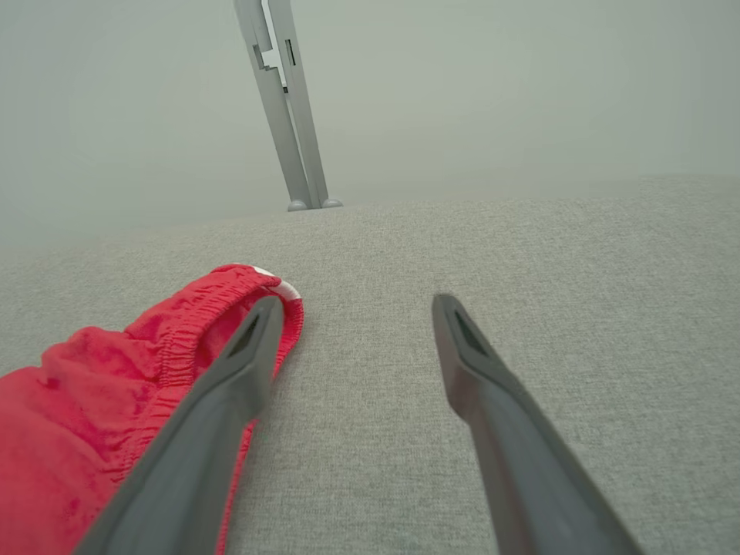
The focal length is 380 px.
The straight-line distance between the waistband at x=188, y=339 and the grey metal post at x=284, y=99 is 53.1 cm.
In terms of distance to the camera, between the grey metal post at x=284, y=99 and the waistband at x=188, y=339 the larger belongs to the grey metal post.
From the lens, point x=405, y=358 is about 22.6 cm away.
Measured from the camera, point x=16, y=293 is 33.9 cm away.
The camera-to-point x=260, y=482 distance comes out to 18.0 cm.
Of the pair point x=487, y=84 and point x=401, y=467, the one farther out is point x=487, y=84.
